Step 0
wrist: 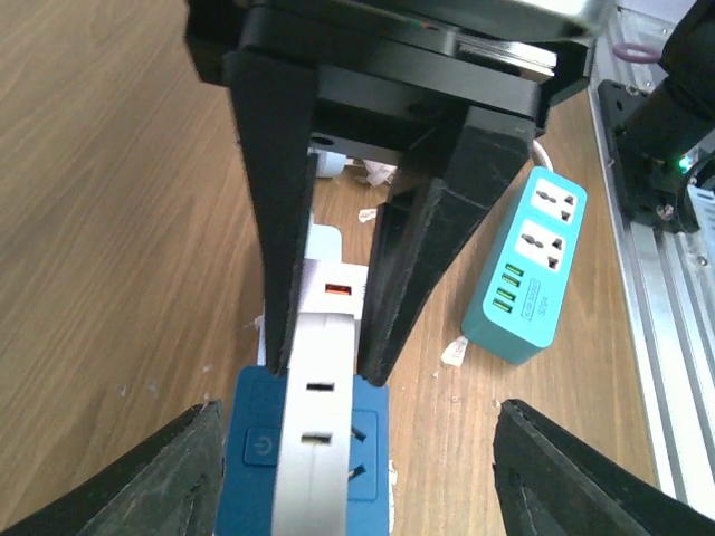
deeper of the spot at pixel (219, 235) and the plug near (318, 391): spot at pixel (219, 235)
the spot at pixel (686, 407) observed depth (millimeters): 299
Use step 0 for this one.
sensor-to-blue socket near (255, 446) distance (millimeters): 152
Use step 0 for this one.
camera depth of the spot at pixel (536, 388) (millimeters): 283
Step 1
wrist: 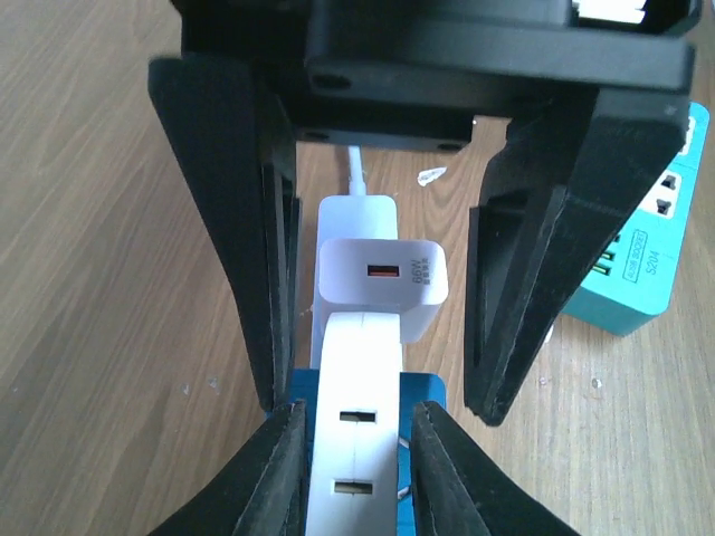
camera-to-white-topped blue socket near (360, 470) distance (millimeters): 93
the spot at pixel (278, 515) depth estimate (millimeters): 73
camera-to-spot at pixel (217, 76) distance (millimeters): 75
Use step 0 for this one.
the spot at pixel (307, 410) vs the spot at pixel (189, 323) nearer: spot at pixel (307, 410)
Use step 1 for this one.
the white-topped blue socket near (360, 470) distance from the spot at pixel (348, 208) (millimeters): 168
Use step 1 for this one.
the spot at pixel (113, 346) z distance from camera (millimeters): 242
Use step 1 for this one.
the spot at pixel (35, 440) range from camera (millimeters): 221
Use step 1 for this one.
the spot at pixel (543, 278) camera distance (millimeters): 90
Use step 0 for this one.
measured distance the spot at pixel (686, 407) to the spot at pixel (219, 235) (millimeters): 340
